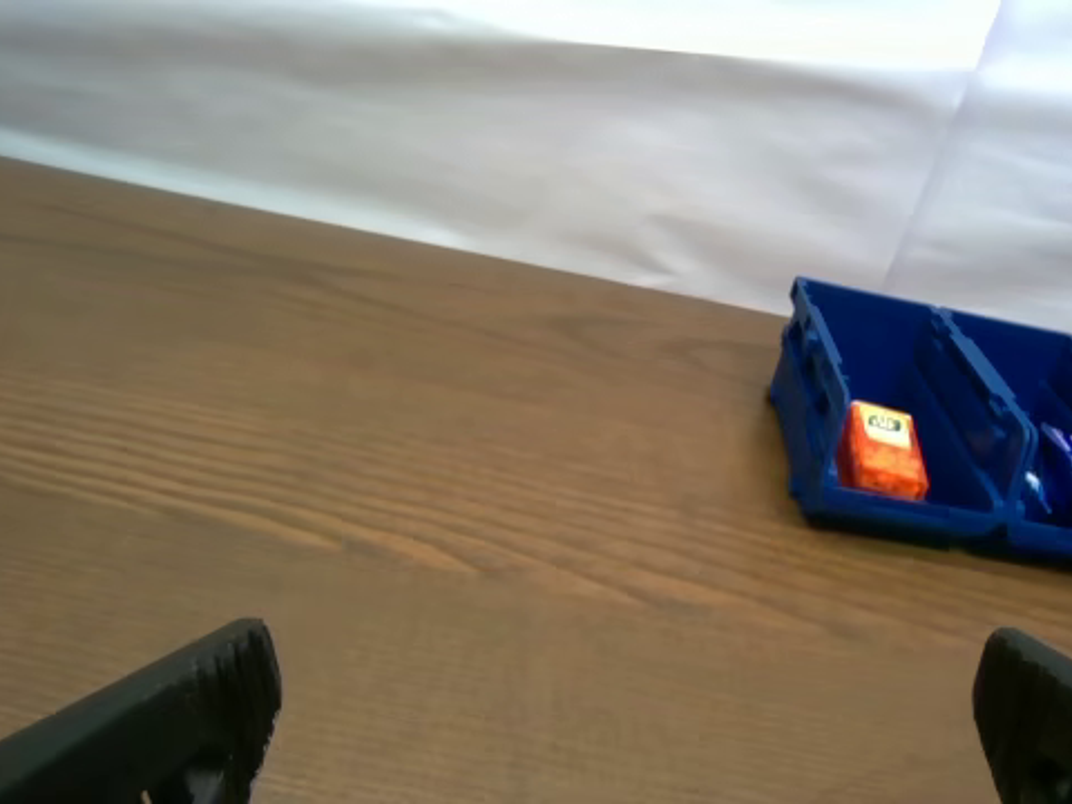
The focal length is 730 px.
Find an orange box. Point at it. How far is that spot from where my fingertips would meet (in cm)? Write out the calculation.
Where the fingertips would meet: pixel (613, 672), depth ≈ 9.6 cm
Orange box: pixel (878, 456), depth ≈ 37.8 cm
Ahead = object depth − fingertip depth = 37.8 − 9.6 = 28.2 cm
Right of the fingertips ≈ 13.9 cm
Down from the fingertips ≈ -0.8 cm
Straight-line distance = √(ahead² + right² + down²) = √(28.2² + 13.9² + (-0.8)²) = 31.4 cm
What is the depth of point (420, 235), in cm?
61.1
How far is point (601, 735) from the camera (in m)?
0.267
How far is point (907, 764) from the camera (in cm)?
27.9
